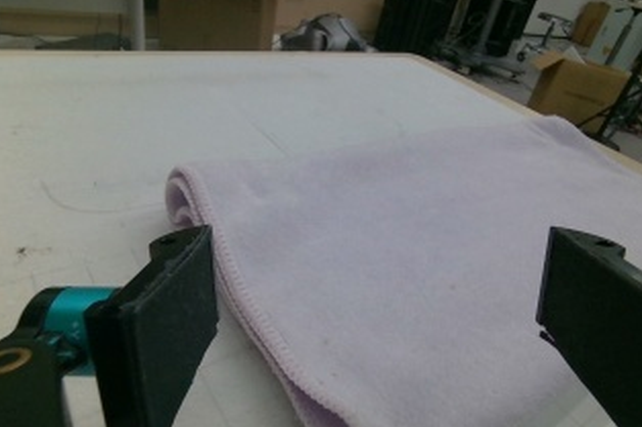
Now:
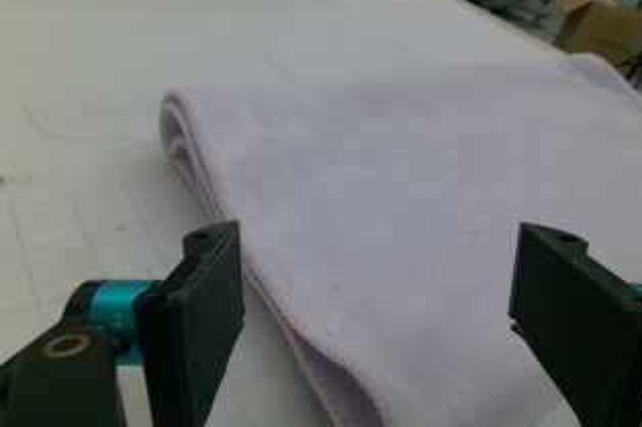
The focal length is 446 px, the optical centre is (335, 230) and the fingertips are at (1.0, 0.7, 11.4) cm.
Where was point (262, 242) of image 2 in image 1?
[261, 302]
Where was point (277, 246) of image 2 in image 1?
[273, 305]
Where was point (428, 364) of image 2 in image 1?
[411, 409]
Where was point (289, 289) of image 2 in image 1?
[285, 343]
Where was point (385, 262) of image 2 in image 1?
[372, 316]
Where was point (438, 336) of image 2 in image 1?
[420, 383]
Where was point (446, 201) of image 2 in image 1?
[427, 258]
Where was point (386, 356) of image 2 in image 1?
[374, 402]
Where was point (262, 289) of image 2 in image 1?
[261, 344]
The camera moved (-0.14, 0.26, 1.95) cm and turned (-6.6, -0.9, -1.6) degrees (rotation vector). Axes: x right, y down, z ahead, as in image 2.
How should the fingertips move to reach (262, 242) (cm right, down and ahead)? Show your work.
In image 1: (261, 302)
Lens distortion: small
With the camera's turn undone = (261, 302) rotated by (6.6, 0.9, 1.6) degrees = (268, 248)
Disparity in x = 268 − 262 = 6 px, too small to triangulate
Depth by eye ≈ 15.8 cm
Right of the camera = (x − centre x) × depth ÷ focal length = (262 − 335) × 15.8 ÷ 446 = -2.6 cm
Down from the camera = (y − centre y) × depth ÷ focal length = (242 − 230) × 15.8 ÷ 446 = 0.4 cm
Offset = (right, down, depth) − fingertips = (-2.6, 0.4, 15.8) − (1.0, 0.7, 11.4) = (-3.6, -0.3, 4.4) cm
Would closing now pinch that exact spot? no
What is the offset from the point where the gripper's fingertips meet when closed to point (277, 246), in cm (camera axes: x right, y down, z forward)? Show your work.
In image 1: (273, 305)
Lens distortion: small
With the camera's turn undone = (273, 305) rotated by (6.6, 0.9, 1.6) degrees = (280, 251)
Disparity in y = 251 − 246 = 5 px, too small to triangulate
Depth by eye ≈ 16.1 cm
Right of the camera = (x − centre x) × depth ÷ focal length = (277 − 335) × 16.1 ÷ 446 = -2.1 cm
Down from the camera = (y − centre y) × depth ÷ focal length = (246 − 230) × 16.1 ÷ 446 = 0.6 cm
Offset = (right, down, depth) − fingertips = (-2.1, 0.6, 16.1) − (1.0, 0.7, 11.4) = (-3.1, -0.1, 4.7) cm
Would closing now pinch that exact spot? no
